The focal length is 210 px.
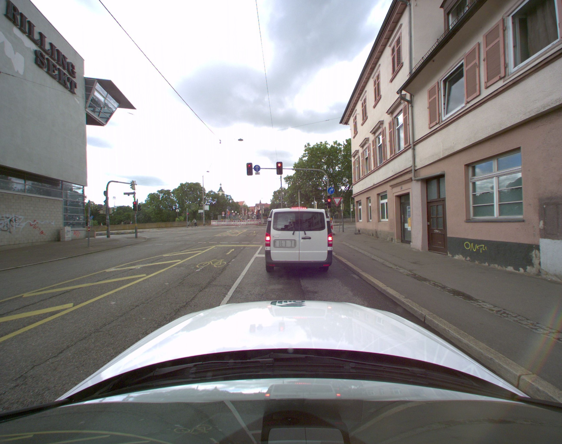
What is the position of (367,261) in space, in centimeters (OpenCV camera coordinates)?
(281, 137, 713)

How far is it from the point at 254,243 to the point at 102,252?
26.7 ft

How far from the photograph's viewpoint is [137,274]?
238 inches

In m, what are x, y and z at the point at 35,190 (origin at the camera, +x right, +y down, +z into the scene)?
(-17.31, -2.08, 14.58)

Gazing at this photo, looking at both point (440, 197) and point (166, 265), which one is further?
point (440, 197)

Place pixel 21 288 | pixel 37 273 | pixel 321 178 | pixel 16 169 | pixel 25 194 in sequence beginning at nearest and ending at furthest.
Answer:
pixel 21 288
pixel 37 273
pixel 16 169
pixel 25 194
pixel 321 178

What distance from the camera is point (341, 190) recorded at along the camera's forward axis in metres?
51.6

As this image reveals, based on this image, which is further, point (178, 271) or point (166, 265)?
point (166, 265)

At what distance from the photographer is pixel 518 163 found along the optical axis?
17.3ft

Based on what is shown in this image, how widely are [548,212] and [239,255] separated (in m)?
9.11

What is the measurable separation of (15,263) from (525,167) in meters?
17.8

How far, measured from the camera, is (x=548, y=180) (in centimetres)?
469

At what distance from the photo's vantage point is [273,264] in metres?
5.27

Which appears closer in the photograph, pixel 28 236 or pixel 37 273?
pixel 37 273

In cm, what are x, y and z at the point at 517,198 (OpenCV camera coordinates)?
(605, -58, 548)

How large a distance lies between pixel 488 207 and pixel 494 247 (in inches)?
47.1

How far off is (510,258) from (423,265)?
194 cm

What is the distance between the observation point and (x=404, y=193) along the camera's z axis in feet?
34.3

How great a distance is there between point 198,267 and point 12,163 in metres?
14.7

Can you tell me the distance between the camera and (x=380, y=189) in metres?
13.3

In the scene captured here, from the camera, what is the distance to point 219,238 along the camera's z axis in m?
16.0

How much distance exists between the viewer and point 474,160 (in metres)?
6.47

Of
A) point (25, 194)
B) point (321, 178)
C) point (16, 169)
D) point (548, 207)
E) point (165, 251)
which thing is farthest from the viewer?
point (321, 178)
